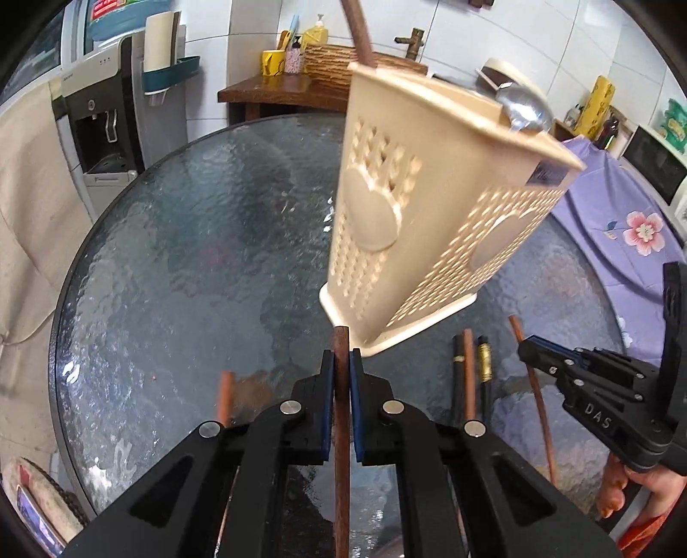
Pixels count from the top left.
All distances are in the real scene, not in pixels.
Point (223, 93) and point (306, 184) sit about 586 mm from each other.
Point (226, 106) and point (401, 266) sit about 866 mm from each other.
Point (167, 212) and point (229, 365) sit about 185 mm from each other.
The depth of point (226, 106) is 624 mm.
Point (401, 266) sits 101 mm from the camera.
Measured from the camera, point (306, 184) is 282 mm away.
